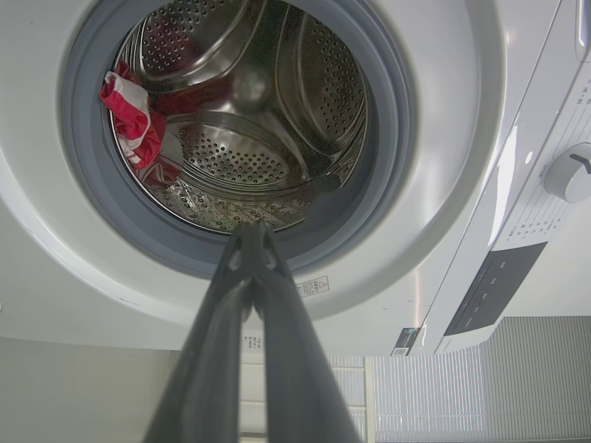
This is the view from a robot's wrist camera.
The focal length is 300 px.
### Estimate, in the real 3D scene, the distance from the point at (157,112) to the point at (178,65). No need to be exact.
Roughly 11cm in a straight line.

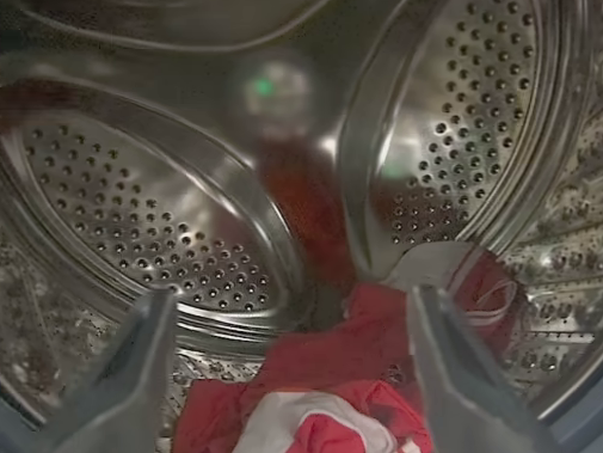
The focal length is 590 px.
### Estimate, in the real 3D scene, the distance from the point at (188,47) to the point at (55,57). No need to be exact.
Roughly 11cm in a straight line.

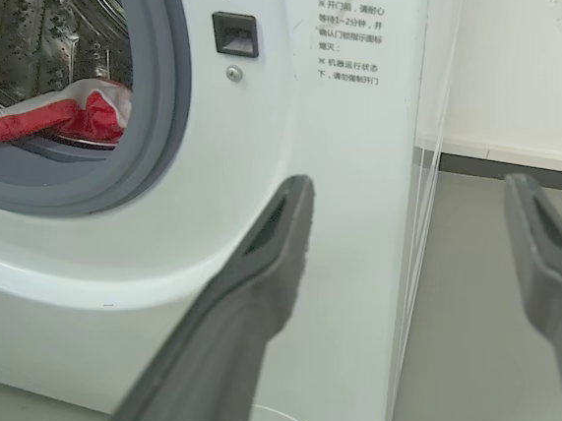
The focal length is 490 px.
### Estimate, in the real 3D scene, the distance from the point at (126,3) to the point at (278,50). No need to be exact.
Roughly 8cm in a straight line.

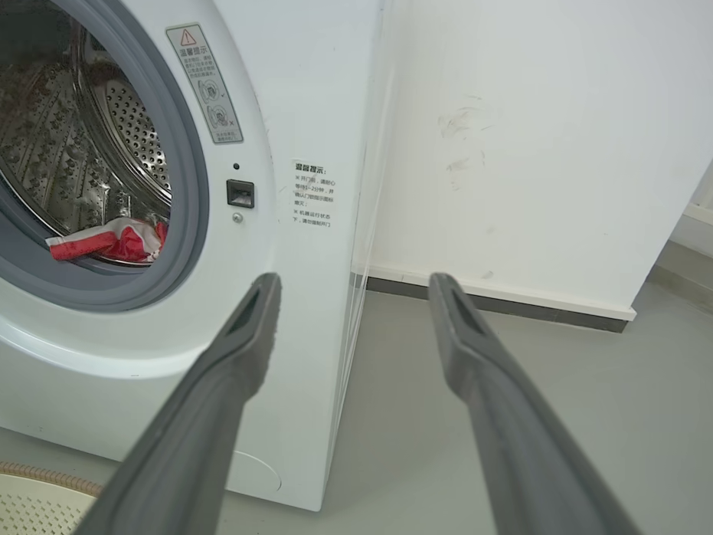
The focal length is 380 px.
### Estimate, in the real 3D scene, the distance from the point at (281,79) to the point at (705,19). No need to be exact.
Roughly 85cm in a straight line.

